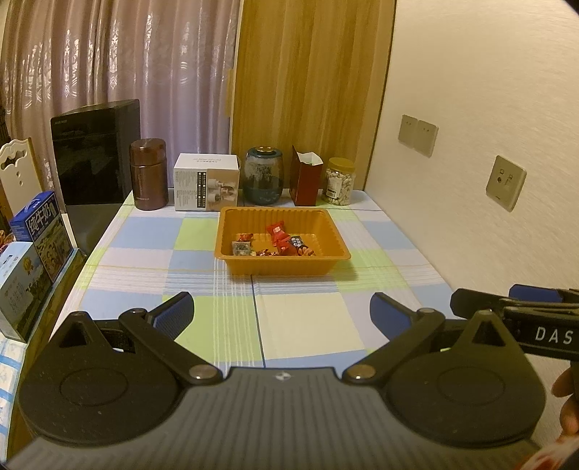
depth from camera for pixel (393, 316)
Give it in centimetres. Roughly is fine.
Approximately 11 centimetres.

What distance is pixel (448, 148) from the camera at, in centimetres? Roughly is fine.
Approximately 57 centimetres.

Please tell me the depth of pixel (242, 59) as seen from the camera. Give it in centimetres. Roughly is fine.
Approximately 70 centimetres.

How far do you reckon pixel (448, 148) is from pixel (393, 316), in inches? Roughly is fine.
Approximately 25 inches.

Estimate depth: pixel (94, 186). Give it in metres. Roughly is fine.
Approximately 0.86 metres.

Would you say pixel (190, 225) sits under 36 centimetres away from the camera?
No.

